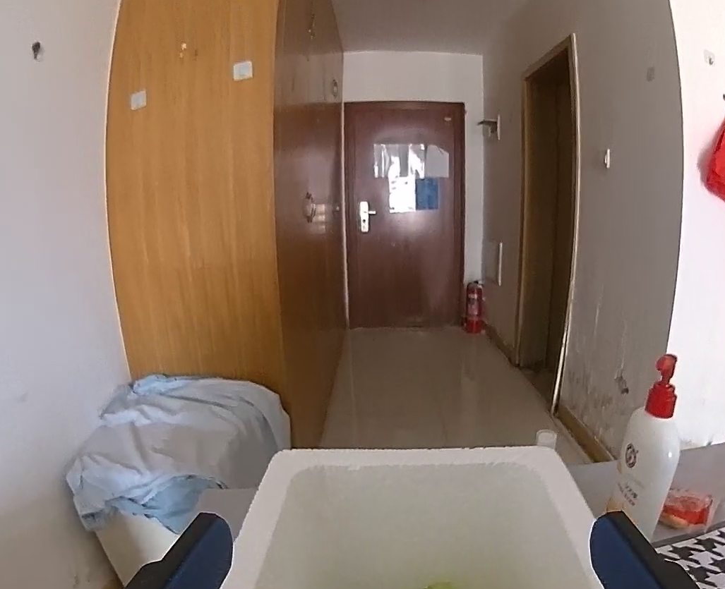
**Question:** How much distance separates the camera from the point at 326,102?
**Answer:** Roughly 8.1 feet

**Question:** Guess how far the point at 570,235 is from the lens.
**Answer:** Roughly 6.6 feet

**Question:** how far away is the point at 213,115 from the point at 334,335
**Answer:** Roughly 5.8 feet

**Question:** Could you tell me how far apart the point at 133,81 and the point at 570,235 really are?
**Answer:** Roughly 6.7 feet

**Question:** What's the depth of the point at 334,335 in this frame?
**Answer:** Roughly 9.0 feet

